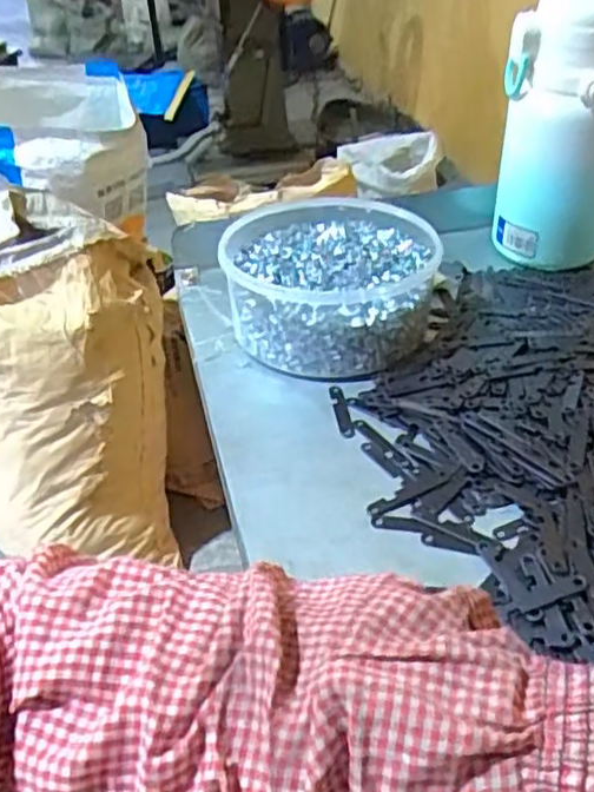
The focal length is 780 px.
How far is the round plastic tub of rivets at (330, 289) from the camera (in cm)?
56.8
